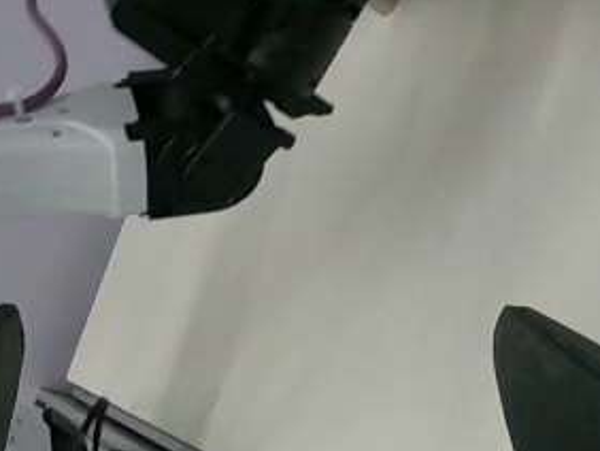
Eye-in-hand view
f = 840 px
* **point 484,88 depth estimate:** 59.2 cm.
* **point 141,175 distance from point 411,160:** 25.4 cm.
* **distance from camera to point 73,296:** 94.8 cm.
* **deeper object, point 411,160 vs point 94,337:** Point 94,337.
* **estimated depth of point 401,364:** 55.6 cm.
